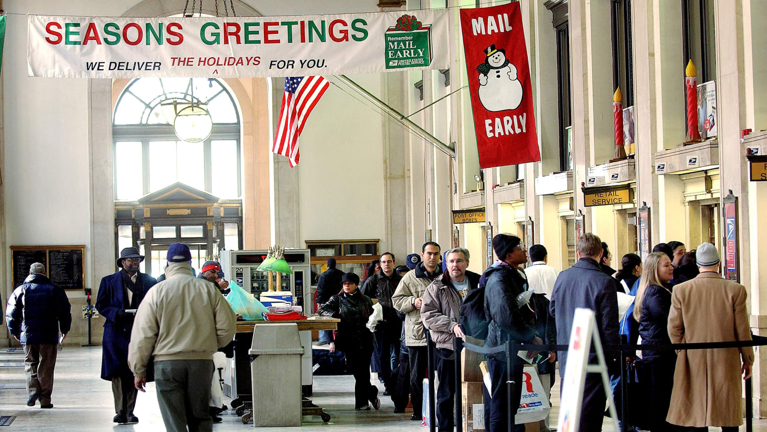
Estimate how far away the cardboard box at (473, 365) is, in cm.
1413.3
